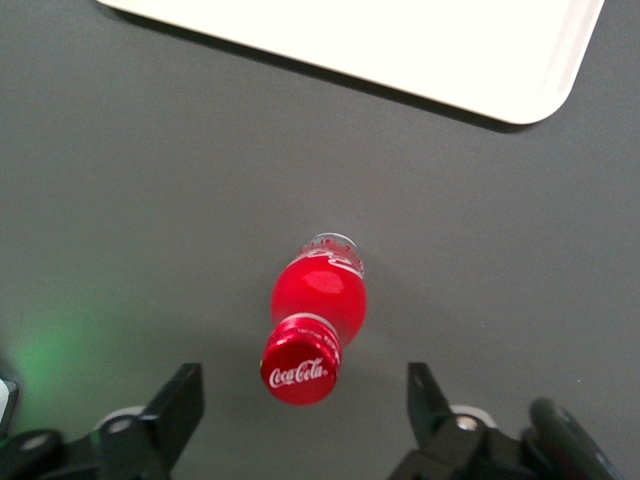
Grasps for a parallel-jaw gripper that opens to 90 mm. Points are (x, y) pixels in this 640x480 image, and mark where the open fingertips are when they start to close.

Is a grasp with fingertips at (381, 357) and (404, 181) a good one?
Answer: No

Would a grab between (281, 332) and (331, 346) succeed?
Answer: No

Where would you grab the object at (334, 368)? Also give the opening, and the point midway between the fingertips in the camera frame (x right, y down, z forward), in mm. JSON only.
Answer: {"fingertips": [[249, 324], [364, 352]], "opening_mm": 51, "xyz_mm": [-7, 42, 165]}

